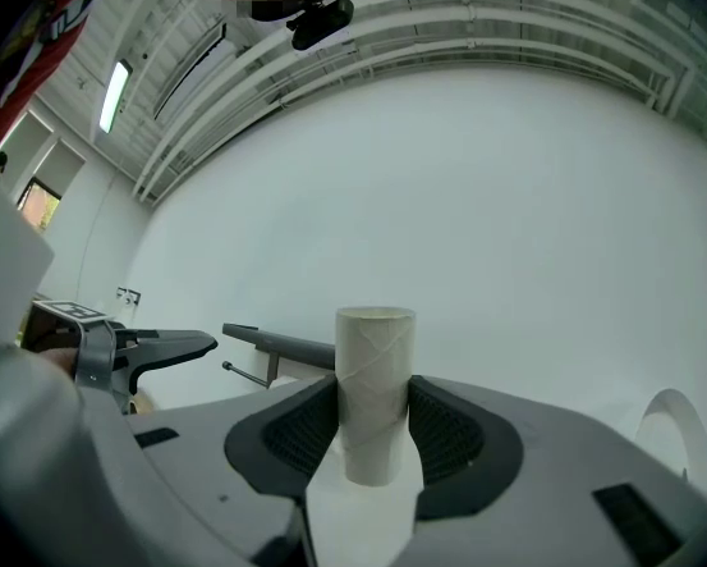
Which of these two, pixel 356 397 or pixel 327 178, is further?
pixel 327 178

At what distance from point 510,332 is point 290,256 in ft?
1.556

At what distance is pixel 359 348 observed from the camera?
100 mm

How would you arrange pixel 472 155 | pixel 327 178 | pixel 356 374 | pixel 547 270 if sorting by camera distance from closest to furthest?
1. pixel 356 374
2. pixel 547 270
3. pixel 472 155
4. pixel 327 178

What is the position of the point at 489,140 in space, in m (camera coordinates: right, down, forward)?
(0.330, -0.358, 0.342)

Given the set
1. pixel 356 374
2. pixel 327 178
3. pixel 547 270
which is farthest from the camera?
pixel 327 178

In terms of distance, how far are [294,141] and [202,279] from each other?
0.693 m

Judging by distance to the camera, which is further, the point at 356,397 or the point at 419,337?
the point at 419,337

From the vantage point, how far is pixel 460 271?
0.947 ft

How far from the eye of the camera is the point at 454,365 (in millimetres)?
253

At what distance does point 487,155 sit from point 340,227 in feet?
1.263

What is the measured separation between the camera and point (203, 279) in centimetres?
66.7

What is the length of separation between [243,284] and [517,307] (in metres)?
0.634

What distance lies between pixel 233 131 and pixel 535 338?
2328 mm

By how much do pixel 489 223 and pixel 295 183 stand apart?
0.556 meters

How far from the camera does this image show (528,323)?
22.2 cm

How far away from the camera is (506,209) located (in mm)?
281

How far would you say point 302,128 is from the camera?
74.2 cm

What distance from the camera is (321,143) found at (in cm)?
60.7

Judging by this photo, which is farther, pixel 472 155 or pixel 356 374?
pixel 472 155

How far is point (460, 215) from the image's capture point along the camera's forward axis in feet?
1.037

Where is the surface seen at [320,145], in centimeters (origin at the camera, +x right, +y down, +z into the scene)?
(-12.9, -49.9, 60.8)

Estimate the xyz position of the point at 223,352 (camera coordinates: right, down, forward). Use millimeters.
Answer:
(-373, 196, 484)
